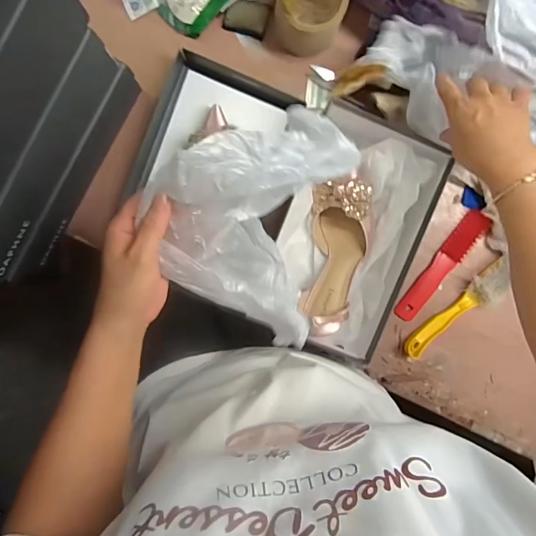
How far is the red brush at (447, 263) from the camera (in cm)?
63.7
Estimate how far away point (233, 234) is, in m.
0.333
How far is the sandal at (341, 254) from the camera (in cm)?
56.4
